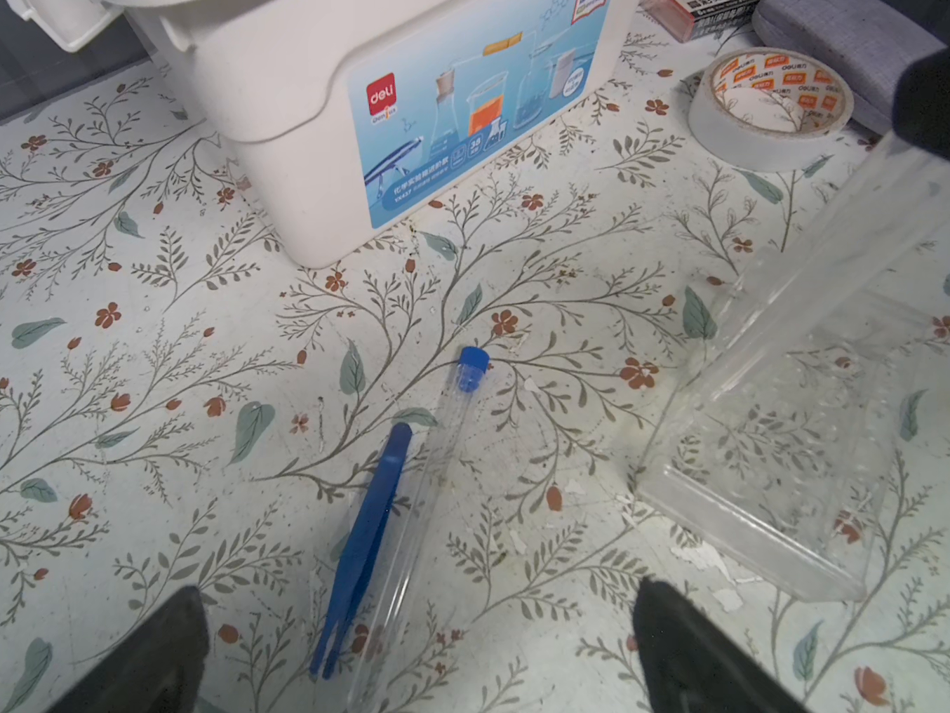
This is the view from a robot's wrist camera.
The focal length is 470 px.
I need to line up with the blue tweezers at 365,539. How far sideways? Roughly is fine. Say it as you would aloud.
left by two centimetres
Distance of the blue tweezers at 365,539 from the lens? Roughly is fine. Say it as you would aloud.
twenty-one centimetres
